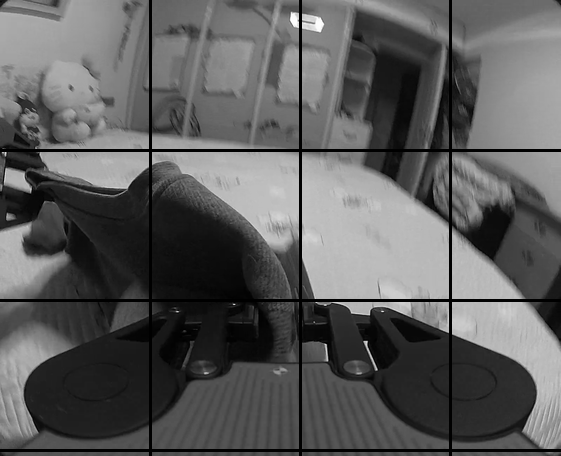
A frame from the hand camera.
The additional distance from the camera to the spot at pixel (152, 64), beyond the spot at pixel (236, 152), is 0.76m.
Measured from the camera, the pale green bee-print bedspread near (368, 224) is 0.66m away.
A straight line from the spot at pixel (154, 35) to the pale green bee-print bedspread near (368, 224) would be 2.80m long.
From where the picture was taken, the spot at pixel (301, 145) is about 2.39m away.
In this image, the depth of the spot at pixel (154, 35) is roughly 1.89m.
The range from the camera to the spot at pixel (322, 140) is 2.37m.
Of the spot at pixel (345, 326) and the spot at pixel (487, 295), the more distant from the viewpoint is the spot at pixel (487, 295).
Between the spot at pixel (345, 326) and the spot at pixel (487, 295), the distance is 0.52m.
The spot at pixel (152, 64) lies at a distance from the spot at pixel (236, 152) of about 1.86m.
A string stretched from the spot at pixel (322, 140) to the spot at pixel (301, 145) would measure 0.21m.
